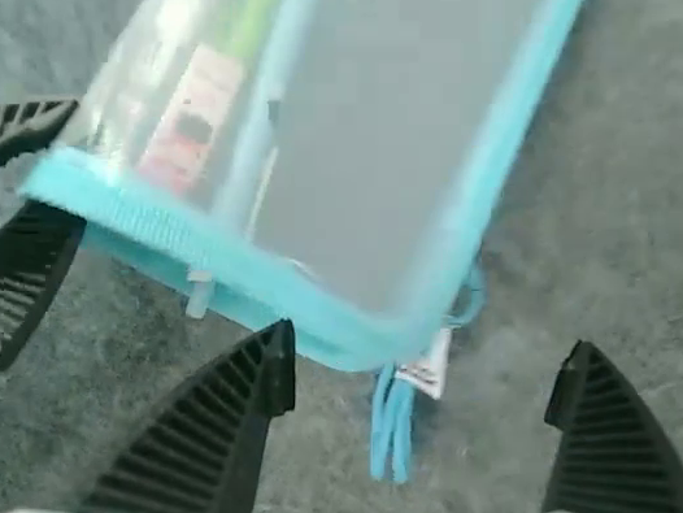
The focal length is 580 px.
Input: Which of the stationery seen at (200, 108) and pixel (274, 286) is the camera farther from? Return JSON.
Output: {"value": "stationery seen at (200, 108)"}
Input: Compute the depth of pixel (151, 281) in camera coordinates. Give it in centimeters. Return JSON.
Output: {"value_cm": 25.0}
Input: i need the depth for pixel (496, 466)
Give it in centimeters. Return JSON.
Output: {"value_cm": 26.9}
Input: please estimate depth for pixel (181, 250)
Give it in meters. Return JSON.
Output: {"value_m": 0.165}
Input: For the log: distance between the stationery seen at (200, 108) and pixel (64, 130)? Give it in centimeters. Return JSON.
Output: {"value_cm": 4.6}
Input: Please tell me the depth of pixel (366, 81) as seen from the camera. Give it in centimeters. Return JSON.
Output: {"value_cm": 23.3}
